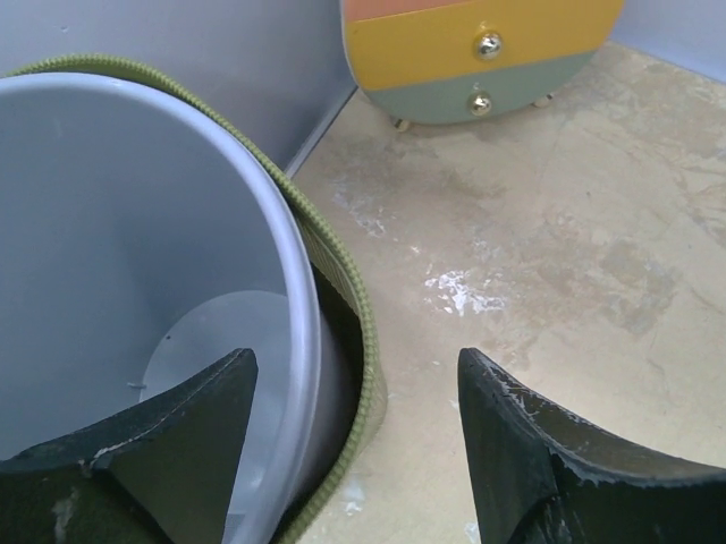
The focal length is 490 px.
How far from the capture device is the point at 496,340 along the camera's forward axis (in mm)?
458

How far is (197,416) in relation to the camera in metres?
0.10

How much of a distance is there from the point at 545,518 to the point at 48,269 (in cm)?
33.4

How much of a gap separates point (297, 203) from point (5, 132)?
0.15 meters

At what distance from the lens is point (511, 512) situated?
0.09 metres

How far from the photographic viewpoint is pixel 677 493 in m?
0.04

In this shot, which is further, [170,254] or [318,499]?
[170,254]

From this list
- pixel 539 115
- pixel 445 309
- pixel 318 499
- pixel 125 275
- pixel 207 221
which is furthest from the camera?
pixel 539 115

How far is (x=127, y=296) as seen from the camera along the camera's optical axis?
386 millimetres

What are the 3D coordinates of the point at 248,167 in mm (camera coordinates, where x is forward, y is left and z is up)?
(187, 43, 40)

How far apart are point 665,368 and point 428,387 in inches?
8.50

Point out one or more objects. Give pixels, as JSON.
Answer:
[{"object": "olive bin", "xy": [344, 285]}]

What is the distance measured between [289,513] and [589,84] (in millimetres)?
537

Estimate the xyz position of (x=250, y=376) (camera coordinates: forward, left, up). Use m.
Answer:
(0.142, 0.032, -0.030)

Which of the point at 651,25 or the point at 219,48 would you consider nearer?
the point at 219,48

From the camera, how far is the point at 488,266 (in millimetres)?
480

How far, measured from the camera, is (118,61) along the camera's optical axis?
0.770ft

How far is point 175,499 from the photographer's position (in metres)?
0.09
